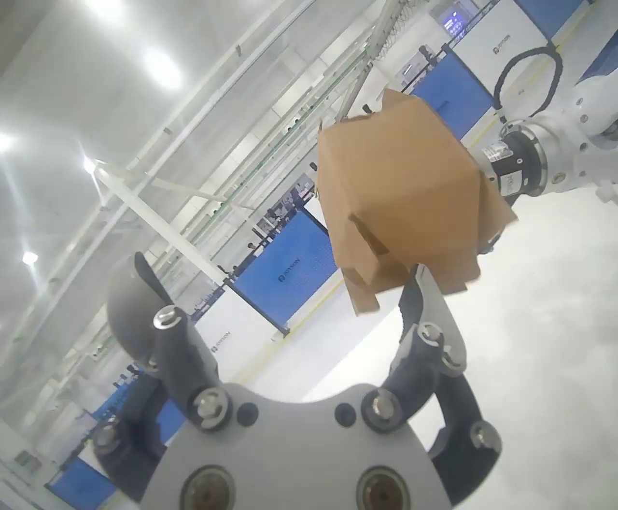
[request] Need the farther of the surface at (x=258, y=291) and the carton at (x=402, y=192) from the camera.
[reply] the surface at (x=258, y=291)
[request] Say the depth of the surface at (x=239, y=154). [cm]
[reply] 544cm, roughly.
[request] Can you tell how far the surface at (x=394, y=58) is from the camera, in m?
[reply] Looks like 4.35m.
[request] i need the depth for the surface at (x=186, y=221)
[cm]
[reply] Around 541cm.
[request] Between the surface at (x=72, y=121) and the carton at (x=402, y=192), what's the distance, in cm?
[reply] Around 494cm.
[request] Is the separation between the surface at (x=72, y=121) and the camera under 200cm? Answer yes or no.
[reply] no
